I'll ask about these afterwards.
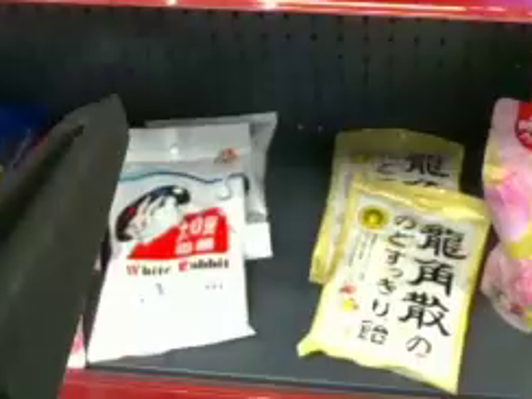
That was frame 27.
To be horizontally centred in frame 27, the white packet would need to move right.
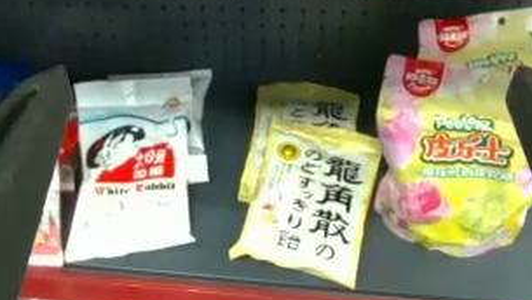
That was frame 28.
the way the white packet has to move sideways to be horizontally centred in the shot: right.
